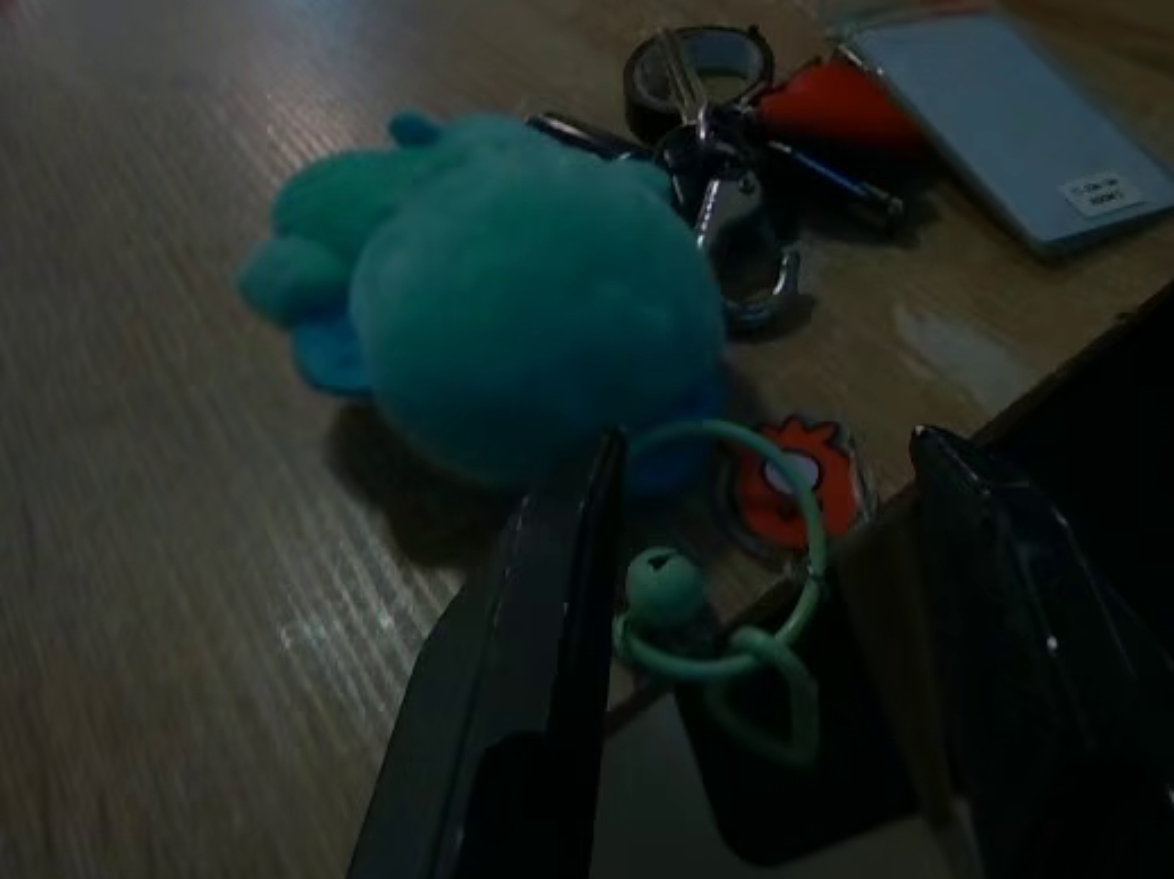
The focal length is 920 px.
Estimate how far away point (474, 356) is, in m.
0.141
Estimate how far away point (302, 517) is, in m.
0.168
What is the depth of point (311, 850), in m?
0.127
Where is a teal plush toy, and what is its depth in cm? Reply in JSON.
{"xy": [499, 282], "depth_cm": 14.3}
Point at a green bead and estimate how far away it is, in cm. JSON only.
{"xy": [665, 581], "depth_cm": 14.7}
